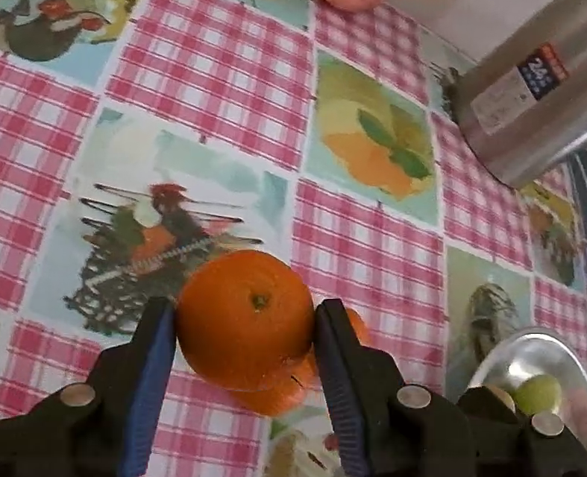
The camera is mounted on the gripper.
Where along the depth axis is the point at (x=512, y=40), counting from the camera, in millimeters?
Estimated at 350 mm.
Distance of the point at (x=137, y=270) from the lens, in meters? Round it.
Close to 0.21 m.
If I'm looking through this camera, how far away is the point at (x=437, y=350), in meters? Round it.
Depth: 0.29 m.
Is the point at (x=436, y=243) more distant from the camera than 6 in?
Yes.
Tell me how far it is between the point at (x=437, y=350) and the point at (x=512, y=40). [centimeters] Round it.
I get 27 cm.
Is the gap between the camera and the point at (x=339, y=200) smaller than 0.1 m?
No.
